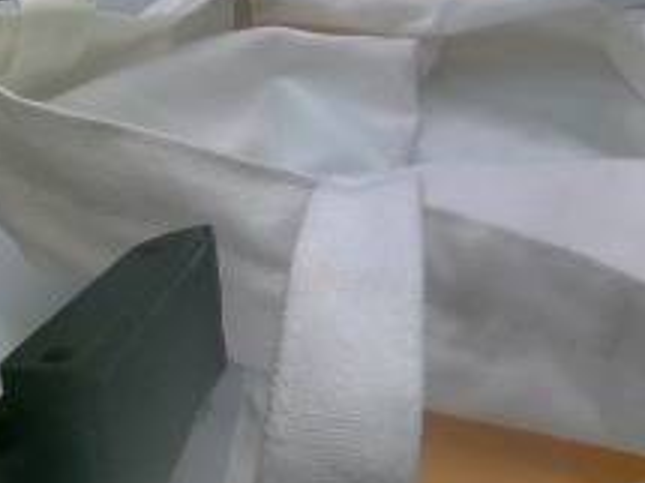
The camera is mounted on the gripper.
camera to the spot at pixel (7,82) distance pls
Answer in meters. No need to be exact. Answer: 0.23 meters.
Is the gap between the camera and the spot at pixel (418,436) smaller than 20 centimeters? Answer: Yep.
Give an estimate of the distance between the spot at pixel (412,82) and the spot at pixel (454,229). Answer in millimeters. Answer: 166 millimeters or so.
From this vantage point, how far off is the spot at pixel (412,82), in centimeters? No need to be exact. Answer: It's about 30 centimeters away.
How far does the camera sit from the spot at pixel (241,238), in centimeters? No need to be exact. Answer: Its depth is about 16 centimeters.
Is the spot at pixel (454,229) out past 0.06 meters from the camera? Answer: Yep.
